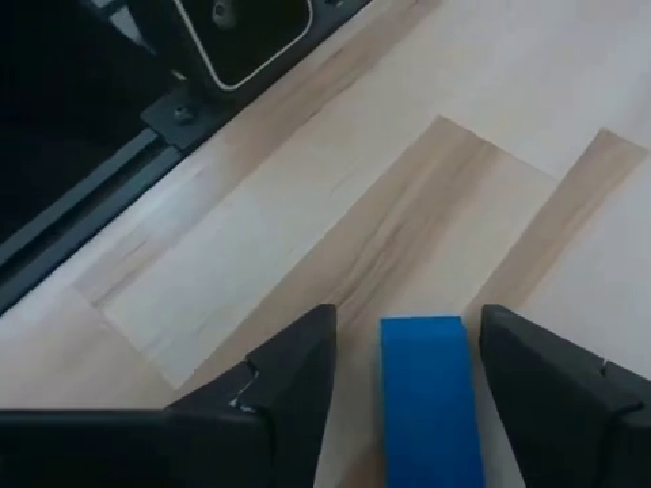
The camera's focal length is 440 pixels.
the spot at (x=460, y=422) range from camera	9.0 centimetres
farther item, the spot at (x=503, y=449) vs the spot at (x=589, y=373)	The spot at (x=503, y=449)
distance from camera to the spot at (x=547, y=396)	7.1 centimetres
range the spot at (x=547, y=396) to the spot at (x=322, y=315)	4.6 centimetres
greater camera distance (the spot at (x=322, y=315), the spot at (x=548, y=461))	The spot at (x=322, y=315)
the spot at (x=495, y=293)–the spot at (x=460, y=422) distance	3.1 centimetres
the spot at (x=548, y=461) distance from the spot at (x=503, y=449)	2.5 centimetres
